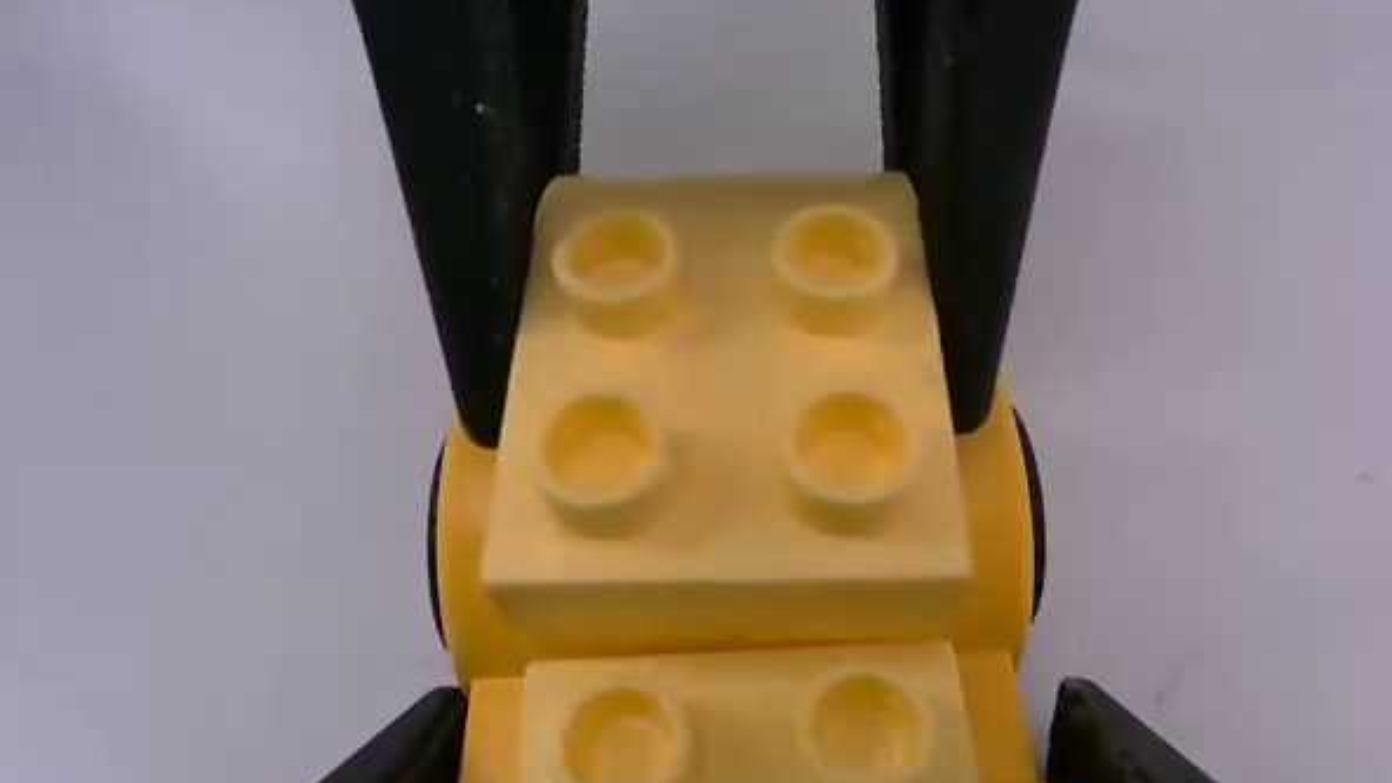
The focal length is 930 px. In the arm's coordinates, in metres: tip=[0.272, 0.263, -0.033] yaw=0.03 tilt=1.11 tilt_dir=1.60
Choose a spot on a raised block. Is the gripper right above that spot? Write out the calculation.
Raised block: at (725, 367)
Spot straight below the gripper: (762, 739)
Error right in the image ≈ -0.003 m
Error up in the image ≈ 0.014 m
Image right, in the arm's axes = (cos(yaw), sin(yaw)) = (cos(0.03), sin(0.03)) = (1.000, 0.030)
Image up, in the arm's axes = (-sin(yaw), cos(yaw)) = (-0.030, 1.000)
Move = error right · image right + error up · image up = -0.003 · (1.000, 0.030) + 0.014 · (-0.030, 1.000) = (-0.003, 0.014) m
New position = tip + move = (0.272, 0.263) + (-0.003, 0.014) = (0.269, 0.277) m
Length of the move = √((-0.003)² + 0.014²) = 0.014 m
Lined up (within 0.02 m)? 0.014 < 0.02, so yes
